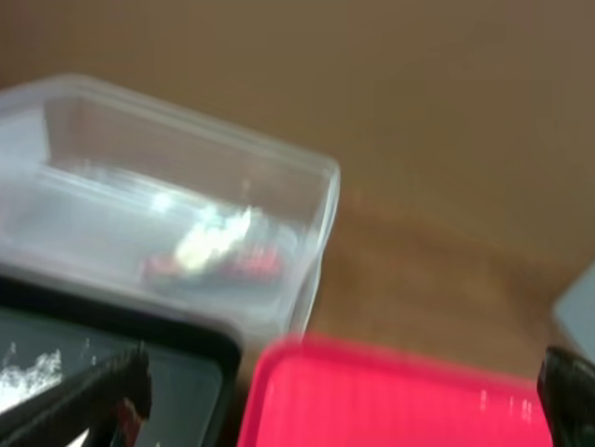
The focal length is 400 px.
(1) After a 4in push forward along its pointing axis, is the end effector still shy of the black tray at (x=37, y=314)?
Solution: Yes.
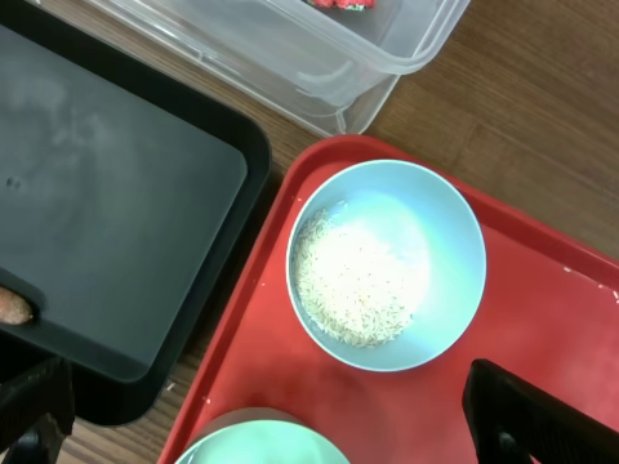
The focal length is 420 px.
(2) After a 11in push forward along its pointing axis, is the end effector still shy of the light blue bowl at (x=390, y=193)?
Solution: No.
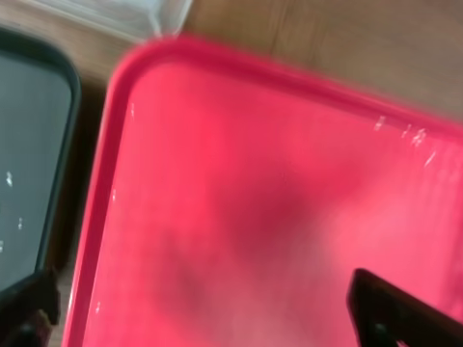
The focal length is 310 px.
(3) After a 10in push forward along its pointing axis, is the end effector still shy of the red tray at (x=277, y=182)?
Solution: No.
